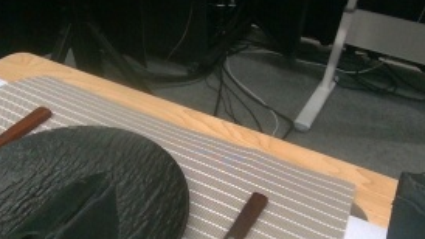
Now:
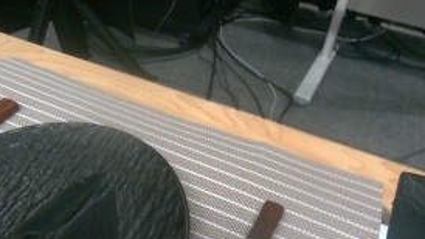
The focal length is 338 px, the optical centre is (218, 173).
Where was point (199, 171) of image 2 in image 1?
[199, 169]
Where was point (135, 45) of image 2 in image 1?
[147, 72]
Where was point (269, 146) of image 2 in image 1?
[259, 152]
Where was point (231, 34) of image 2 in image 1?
[237, 64]
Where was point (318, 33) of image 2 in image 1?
[320, 65]
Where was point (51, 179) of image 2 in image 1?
[78, 169]
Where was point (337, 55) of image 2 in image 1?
[336, 85]
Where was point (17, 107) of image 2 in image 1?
[50, 114]
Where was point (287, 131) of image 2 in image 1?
[277, 141]
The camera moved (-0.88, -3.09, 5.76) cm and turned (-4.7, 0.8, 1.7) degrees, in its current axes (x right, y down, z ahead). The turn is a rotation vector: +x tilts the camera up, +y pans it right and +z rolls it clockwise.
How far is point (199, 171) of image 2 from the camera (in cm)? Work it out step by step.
In image 1: (199, 169)
Lens distortion: small
Without the rotation = (199, 169) rotated by (4.7, -0.8, -1.7) degrees = (194, 142)
Shift in y = 142 - 171 = -29 px
Pixels from centre = 142 - 173 = -31 px
Depth = (focal length · move down - pixels from centre · move ahead) / shift = (338 · (-3.09) - (-31) · 5.76) / (-29) = (-1044.42 - (-178.56)) / (-29) = -865.86 / (-29) = 29.9 cm
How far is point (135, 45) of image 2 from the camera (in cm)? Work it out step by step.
In image 1: (147, 72)
Lens distortion: small
Without the rotation = (147, 72) rotated by (4.7, -0.8, -1.7) degrees = (136, 43)
Shift in y = 43 - 45 = -2 px, too small to triangulate
Depth by eye ≈ 154.8 cm
